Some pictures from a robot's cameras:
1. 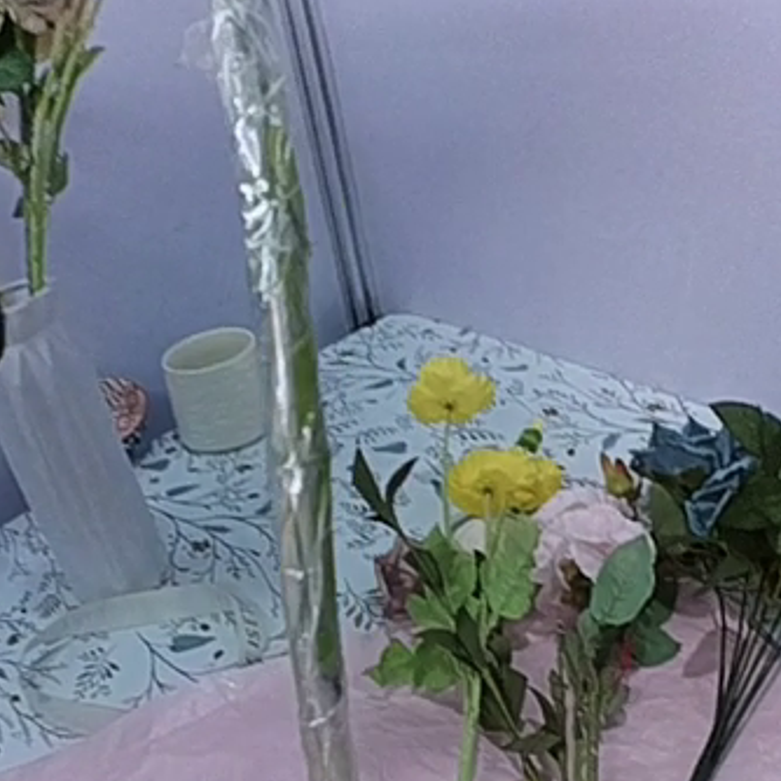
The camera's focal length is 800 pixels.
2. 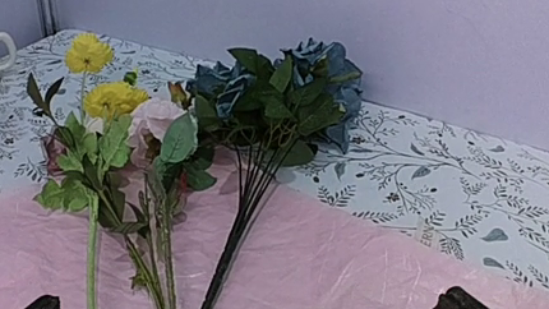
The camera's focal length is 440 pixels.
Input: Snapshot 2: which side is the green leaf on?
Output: left
